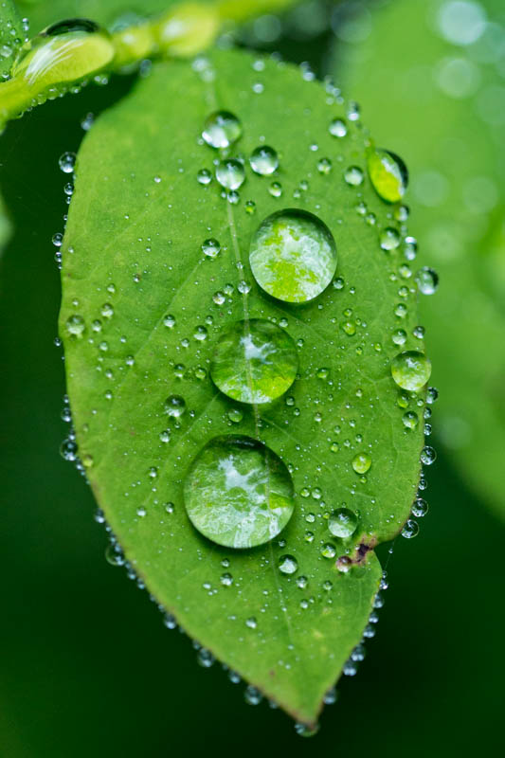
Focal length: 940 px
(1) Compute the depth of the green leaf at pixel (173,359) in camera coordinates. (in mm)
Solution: 41 millimetres
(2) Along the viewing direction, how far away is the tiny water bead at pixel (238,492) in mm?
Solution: 42 millimetres
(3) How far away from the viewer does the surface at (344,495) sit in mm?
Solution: 41 millimetres
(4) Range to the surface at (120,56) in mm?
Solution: 50 millimetres
